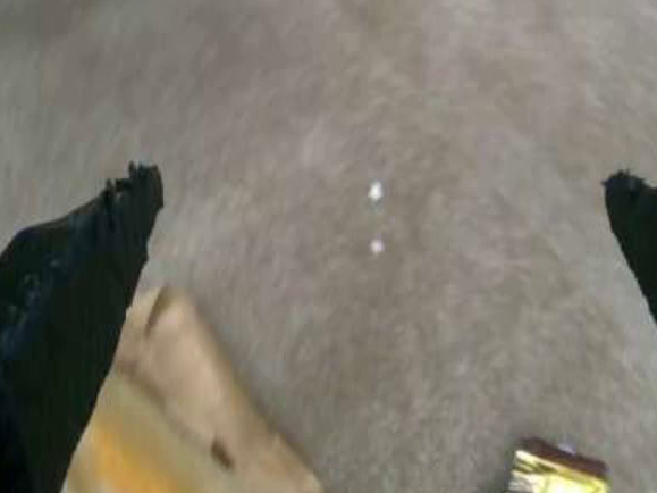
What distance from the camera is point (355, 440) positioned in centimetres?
32.6

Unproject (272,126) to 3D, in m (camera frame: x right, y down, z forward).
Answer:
(-0.040, -0.066, 0.404)

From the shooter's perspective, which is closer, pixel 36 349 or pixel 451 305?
pixel 36 349

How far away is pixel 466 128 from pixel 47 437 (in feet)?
1.255

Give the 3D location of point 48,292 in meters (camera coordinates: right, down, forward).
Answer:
(-0.042, 0.005, 0.084)

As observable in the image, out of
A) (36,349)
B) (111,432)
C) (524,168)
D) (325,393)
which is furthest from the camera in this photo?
(524,168)

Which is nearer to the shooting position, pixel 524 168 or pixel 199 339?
pixel 199 339

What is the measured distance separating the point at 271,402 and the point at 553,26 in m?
0.356

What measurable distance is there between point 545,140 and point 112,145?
0.324 m

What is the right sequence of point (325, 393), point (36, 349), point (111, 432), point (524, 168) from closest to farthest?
point (36, 349), point (111, 432), point (325, 393), point (524, 168)

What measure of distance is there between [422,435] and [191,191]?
190 mm

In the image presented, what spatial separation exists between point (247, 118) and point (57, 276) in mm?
327

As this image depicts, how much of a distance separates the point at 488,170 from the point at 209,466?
0.834ft

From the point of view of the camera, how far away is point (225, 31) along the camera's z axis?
0.437m

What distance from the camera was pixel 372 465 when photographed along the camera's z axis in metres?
0.321

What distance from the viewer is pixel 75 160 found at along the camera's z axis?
0.375 m

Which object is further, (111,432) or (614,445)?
(614,445)

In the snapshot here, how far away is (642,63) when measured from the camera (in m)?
0.480

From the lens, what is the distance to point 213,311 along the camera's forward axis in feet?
1.125

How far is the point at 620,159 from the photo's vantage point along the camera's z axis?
16.92 inches

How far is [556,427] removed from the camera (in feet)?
1.112

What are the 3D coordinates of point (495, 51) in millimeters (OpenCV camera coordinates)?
(144, -125, 463)

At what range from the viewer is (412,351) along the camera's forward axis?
0.350m
